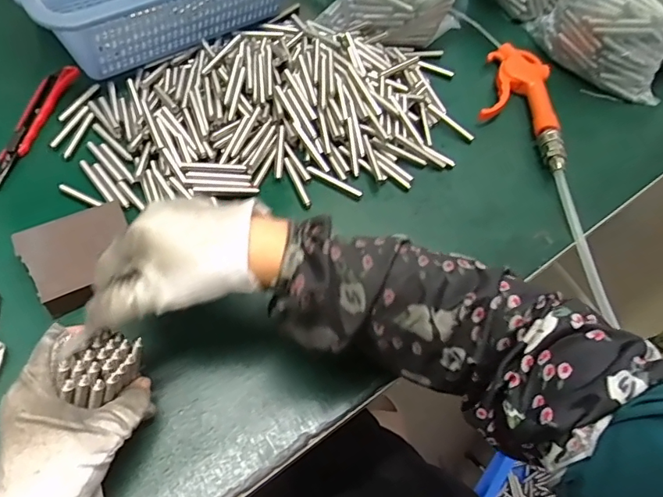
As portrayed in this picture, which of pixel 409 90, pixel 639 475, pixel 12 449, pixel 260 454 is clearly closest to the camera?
pixel 639 475

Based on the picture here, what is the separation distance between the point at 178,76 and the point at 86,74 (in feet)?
0.30

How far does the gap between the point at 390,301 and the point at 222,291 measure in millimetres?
99

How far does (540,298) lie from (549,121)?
30.6 centimetres

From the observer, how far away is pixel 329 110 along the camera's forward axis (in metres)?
0.48

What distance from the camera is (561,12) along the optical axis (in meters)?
0.59

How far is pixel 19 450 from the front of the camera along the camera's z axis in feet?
0.84

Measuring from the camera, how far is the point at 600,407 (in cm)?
23.6

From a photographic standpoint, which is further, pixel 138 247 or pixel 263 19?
pixel 263 19

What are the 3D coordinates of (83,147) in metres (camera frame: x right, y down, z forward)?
(-0.236, -0.096, 0.451)

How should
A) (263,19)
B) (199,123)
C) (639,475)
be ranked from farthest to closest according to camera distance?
(263,19) > (199,123) > (639,475)

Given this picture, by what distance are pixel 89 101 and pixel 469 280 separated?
41.0 centimetres

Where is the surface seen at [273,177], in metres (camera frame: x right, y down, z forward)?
(-0.055, -0.067, 0.458)

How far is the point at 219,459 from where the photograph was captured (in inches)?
12.71

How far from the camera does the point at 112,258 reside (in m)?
0.29

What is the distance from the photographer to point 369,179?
47.0 centimetres

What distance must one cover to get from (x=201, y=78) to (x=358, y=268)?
1.033 ft

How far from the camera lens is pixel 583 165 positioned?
74.6 centimetres

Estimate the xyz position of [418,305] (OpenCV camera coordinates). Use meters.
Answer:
(0.051, 0.033, 0.288)

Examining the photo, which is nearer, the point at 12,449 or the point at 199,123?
the point at 12,449

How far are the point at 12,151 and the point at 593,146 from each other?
0.71 metres

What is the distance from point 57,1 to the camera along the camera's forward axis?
0.56 meters

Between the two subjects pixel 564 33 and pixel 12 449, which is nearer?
pixel 12 449
